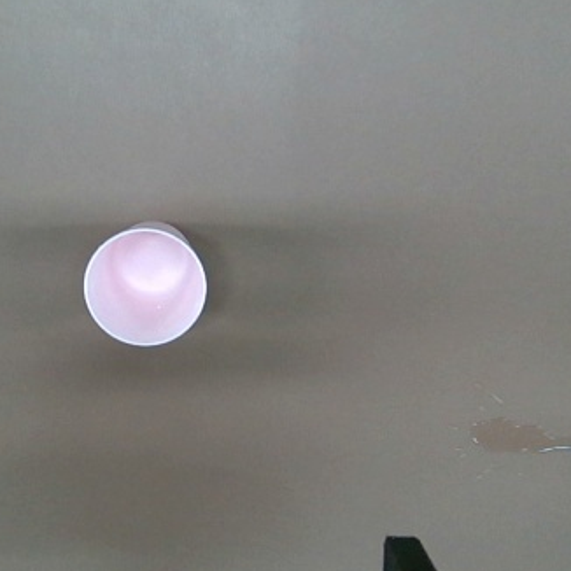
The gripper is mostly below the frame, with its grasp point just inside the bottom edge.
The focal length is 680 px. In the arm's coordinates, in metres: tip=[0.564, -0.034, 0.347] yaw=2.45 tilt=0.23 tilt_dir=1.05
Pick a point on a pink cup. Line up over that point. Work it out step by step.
Pink cup: pixel (144, 277)
Going straight down, the gripper lands at: (194, 233)
Error right in the image ≈ -0.038 m
Error up in the image ≈ -0.030 m
Image right, in the arm's axes = (cos(yaw), sin(yaw)) = (cos(2.45), sin(2.45)) = (-0.770, 0.638)
Image up, in the arm's axes = (-sin(yaw), cos(yaw)) = (-0.638, -0.770)
Move = error right × image right + error up × image up = -0.038 × (-0.770, 0.638) + (-0.030) × (-0.638, -0.770) = (0.048, -0.001) m
New position = tip + move = (0.564, -0.034) + (0.048, -0.001) = (0.612, -0.035) m
Length of the move = √(0.048² + (-0.001)²) = 0.048 m
Lined up before the move (within 0.02 m)? 0.048 ≥ 0.02, so no
